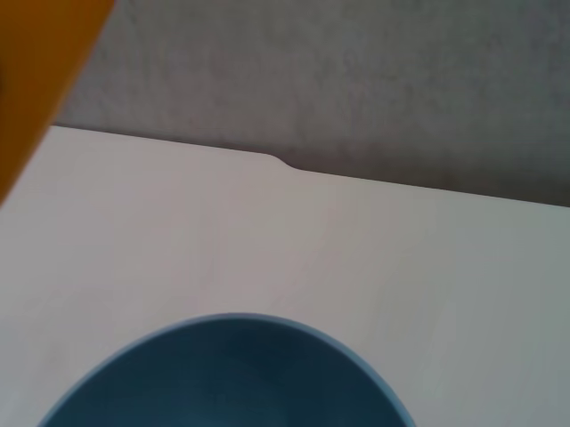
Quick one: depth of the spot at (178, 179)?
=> 23.1 inches
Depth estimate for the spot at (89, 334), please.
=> 16.0 inches
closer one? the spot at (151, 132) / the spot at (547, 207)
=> The spot at (547, 207)
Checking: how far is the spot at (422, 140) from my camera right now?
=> 20.9 inches
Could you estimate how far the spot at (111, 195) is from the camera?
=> 22.7 inches
